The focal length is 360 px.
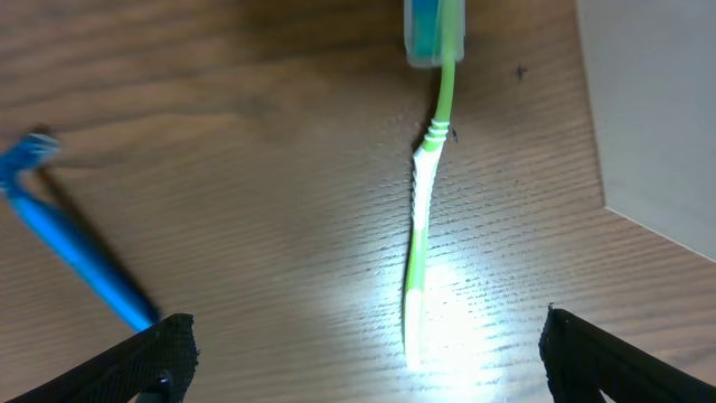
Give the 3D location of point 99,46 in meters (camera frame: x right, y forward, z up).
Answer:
(-0.121, 0.166, 0.072)

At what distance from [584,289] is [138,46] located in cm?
24.5

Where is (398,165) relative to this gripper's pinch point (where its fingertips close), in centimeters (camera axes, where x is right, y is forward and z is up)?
(1.9, 7.6, 5.1)

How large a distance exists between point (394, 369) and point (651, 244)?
0.476 feet

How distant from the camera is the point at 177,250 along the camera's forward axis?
0.192 metres

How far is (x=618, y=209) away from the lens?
6.68 inches

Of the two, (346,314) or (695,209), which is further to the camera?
(346,314)

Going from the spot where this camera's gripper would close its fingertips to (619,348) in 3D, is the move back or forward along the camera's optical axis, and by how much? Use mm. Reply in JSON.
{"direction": "back", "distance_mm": 23}

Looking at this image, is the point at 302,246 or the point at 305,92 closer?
the point at 305,92

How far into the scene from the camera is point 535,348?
19.3 centimetres

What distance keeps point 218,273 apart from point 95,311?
81 mm

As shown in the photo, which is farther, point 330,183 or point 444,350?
point 444,350

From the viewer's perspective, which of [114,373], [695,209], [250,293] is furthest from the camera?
[250,293]

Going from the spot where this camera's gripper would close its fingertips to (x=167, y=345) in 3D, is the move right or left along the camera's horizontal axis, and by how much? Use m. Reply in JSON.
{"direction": "left", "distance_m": 0.043}

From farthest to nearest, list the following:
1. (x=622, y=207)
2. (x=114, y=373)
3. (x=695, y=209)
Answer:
(x=622, y=207) > (x=695, y=209) > (x=114, y=373)

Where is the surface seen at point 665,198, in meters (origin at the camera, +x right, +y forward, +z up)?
(0.126, 0.149, 0.001)

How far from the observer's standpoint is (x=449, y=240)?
18.0 cm

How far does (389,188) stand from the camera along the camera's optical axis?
175mm

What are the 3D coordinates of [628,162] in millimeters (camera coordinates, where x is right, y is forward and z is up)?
(112, 152, 17)

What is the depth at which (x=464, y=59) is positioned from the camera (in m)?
0.157

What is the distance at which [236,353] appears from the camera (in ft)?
0.680

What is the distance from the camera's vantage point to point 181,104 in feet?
0.561

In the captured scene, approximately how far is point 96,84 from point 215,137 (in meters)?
0.061

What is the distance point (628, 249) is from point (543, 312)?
0.051 m

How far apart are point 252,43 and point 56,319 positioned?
196 mm

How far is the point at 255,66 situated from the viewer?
0.538 feet

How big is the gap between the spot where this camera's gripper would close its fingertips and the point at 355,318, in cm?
10.4
